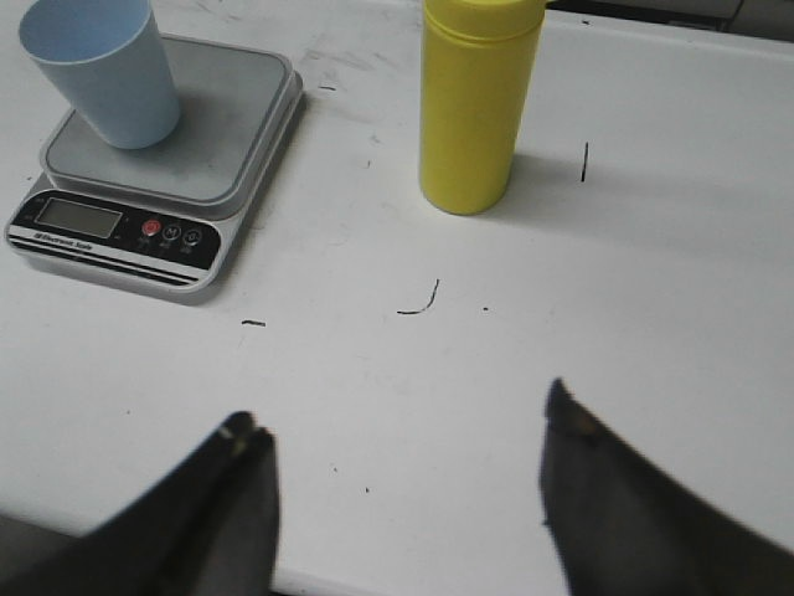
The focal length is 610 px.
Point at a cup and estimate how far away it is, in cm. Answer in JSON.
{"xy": [106, 75], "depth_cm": 34.6}
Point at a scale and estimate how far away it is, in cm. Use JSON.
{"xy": [163, 174], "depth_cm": 40.4}
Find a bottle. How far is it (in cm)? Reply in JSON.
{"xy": [472, 104], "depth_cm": 33.8}
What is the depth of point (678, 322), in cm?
38.4
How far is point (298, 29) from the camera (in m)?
0.530
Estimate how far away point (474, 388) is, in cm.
36.6
